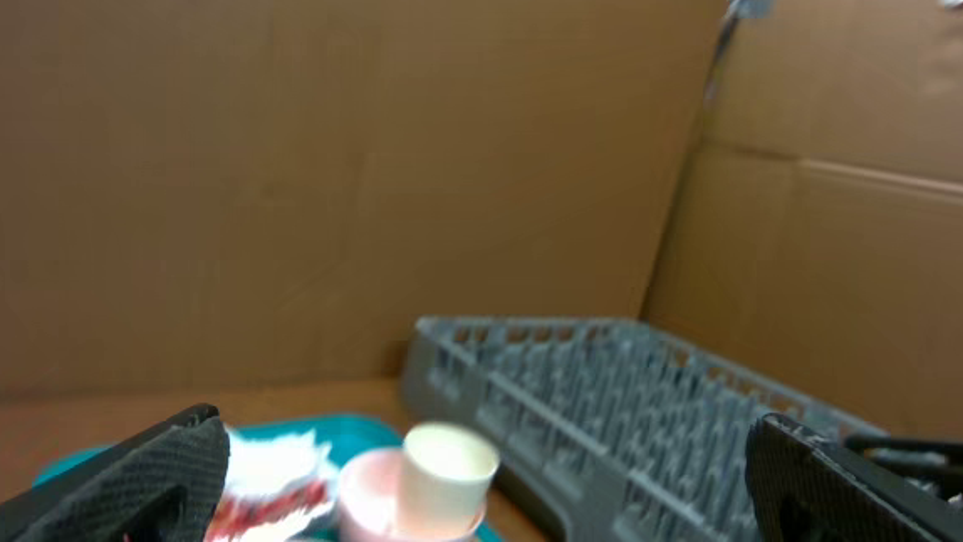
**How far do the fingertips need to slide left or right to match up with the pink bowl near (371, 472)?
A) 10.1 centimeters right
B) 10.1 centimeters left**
B

